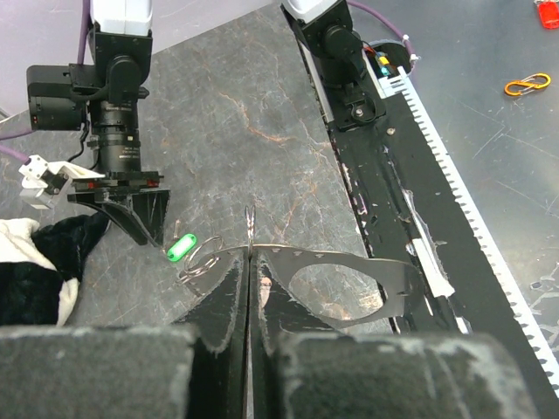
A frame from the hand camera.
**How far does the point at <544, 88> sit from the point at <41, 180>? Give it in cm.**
59.6 cm.

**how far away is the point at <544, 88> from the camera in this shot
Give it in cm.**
49.1 cm.

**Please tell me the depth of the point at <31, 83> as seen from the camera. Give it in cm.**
38.0 cm.

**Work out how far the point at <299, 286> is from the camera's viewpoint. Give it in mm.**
462 mm.

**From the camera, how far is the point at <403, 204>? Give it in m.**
0.473 m.

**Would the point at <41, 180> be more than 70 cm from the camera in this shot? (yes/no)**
No.

